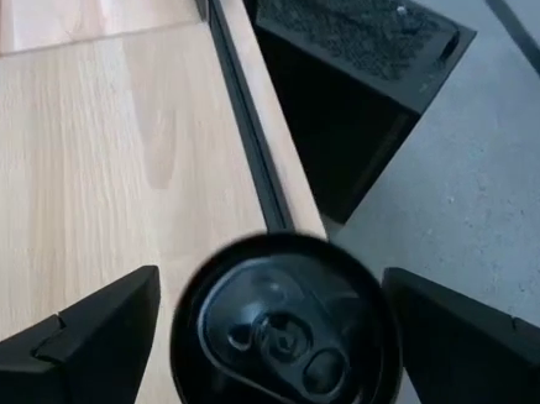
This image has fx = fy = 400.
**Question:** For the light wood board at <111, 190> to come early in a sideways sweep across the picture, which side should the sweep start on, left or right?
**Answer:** left

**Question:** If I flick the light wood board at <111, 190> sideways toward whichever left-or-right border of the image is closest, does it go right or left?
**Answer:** left

